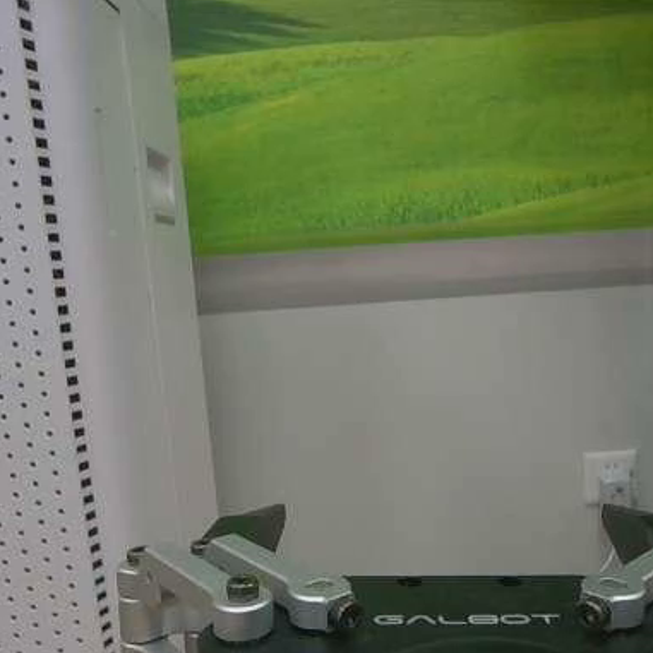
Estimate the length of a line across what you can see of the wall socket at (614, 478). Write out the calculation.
Real size ≈ 7.6 cm
Opposite edges: (585, 478), (635, 478)
Apparent size = 635 - 585 = 50 px
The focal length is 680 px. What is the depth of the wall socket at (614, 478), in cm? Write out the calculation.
Distance = focal length * real size / apparent size = 680 * 7.6 / 50 = 103.4 cm
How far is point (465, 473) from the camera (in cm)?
105.2
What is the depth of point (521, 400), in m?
1.04
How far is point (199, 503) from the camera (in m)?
0.75
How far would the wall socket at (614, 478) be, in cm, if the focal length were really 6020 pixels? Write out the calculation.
Distance = focal length * real size / apparent size = 6020 * 7.6 / 50 = 915.0 cm
